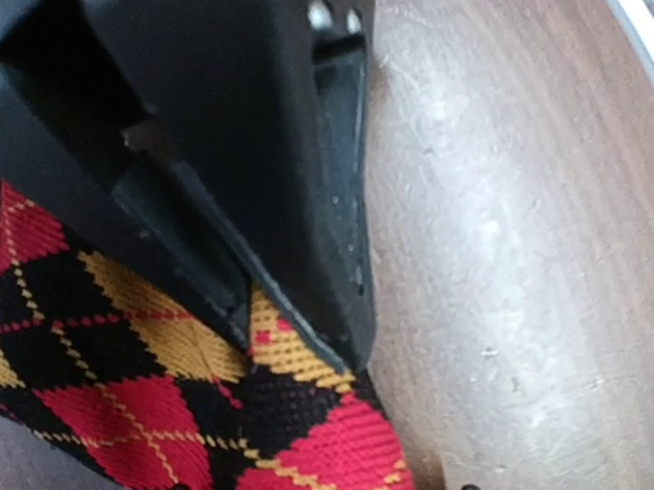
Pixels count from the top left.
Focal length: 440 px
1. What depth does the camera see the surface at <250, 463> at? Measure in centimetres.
About 7.0 centimetres from the camera.
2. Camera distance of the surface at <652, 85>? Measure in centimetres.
About 10.6 centimetres from the camera.
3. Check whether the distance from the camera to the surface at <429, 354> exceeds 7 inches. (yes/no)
No.
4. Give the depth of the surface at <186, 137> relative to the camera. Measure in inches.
Looks like 1.8 inches.
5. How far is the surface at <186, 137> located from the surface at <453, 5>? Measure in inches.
Just about 4.0 inches.
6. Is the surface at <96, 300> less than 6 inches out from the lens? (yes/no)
Yes.
